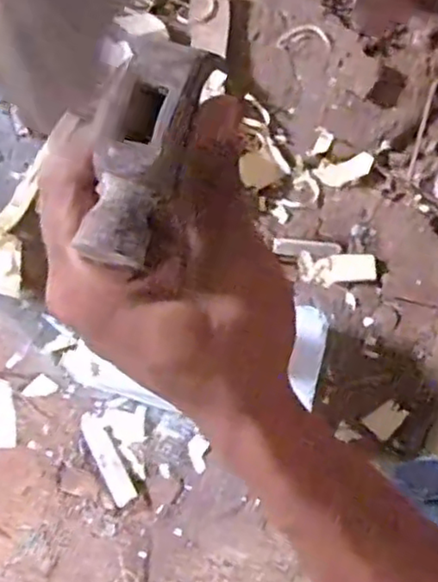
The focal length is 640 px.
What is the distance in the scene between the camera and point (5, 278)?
619 millimetres

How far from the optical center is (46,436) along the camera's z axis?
598mm

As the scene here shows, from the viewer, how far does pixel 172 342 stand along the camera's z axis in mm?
229

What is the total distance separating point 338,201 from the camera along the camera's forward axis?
678mm

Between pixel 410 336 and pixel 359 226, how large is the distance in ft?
0.40

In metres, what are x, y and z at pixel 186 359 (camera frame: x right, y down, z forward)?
(-0.012, 0.025, 0.232)

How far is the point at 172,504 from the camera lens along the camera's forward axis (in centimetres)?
58.0

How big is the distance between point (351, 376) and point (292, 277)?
11.6cm

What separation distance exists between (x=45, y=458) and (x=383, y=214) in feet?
1.35

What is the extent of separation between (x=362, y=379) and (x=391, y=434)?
57 millimetres

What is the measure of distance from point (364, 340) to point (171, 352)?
0.43 metres

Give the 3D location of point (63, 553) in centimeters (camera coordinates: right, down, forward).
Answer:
(-14.2, 24.0, 58.0)

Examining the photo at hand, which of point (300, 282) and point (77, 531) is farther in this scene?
point (300, 282)

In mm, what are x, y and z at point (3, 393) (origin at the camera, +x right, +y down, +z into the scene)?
(-203, 97, 597)

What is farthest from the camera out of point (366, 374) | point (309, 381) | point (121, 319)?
point (366, 374)

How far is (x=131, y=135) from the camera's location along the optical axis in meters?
0.21

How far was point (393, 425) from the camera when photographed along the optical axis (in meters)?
0.61

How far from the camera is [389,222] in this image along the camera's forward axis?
2.154 ft

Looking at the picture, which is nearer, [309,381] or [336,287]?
[309,381]

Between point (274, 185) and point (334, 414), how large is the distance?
0.25 meters

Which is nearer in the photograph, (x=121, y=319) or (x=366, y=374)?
(x=121, y=319)

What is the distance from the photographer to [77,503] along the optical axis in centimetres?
58.6

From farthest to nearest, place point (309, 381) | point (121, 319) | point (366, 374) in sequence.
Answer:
point (366, 374)
point (309, 381)
point (121, 319)
